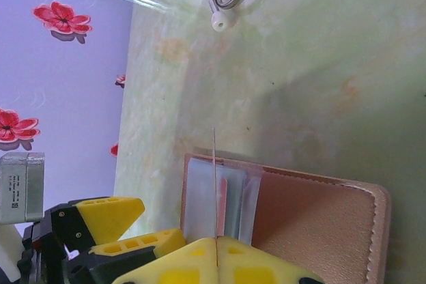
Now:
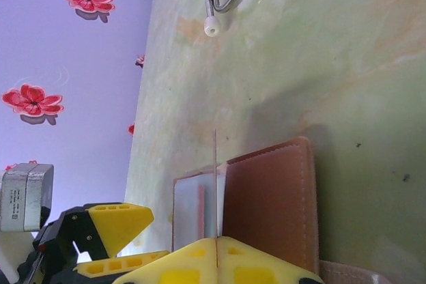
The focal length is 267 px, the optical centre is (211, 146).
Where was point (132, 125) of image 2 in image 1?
[115, 145]
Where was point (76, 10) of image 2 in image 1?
[52, 32]
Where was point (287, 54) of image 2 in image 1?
[316, 30]
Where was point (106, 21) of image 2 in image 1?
[83, 42]
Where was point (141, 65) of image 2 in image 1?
[122, 85]
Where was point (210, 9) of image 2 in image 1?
[215, 6]
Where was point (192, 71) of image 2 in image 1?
[191, 74]
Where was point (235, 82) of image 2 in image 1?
[250, 72]
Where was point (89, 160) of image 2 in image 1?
[70, 186]
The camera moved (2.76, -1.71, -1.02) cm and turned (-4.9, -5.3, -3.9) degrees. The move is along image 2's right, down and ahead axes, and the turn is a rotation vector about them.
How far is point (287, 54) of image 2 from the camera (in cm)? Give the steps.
Match in image 1: (316, 30)
Lens distortion: small
Without the rotation = (316, 30) rotated by (4.9, 5.3, 3.9) degrees = (360, 5)
Parallax in x = 360 − 287 = 73 px
Pixels from centre = 360 − 211 = 149 px
Depth = (focal length × move right − pixels from centre × move ahead) ÷ parallax = (267 × 2.76 − 149 × (-1.02)) ÷ 73 = (736.92 − (-151.98)) ÷ 73 = 888.9 ÷ 73 = 12.2 cm
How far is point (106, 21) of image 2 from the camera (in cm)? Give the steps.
Match in image 1: (83, 42)
Lens distortion: small
Without the rotation = (83, 42) rotated by (4.9, 5.3, 3.9) degrees = (116, 12)
Parallax in x = 116 − 106 = 10 px
Pixels from centre = 116 − 211 = -95 px
Depth = (focal length × move right − pixels from centre × move ahead) ÷ parallax = (267 × 2.76 − (-95) × (-1.02)) ÷ 10 = (736.92 − 96.9) ÷ 10 = 640.02 ÷ 10 = 64.0 cm
